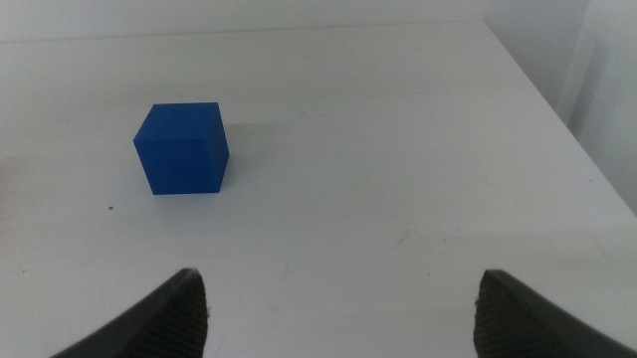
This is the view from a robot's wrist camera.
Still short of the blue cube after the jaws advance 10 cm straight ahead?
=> yes
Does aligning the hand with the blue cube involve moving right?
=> no
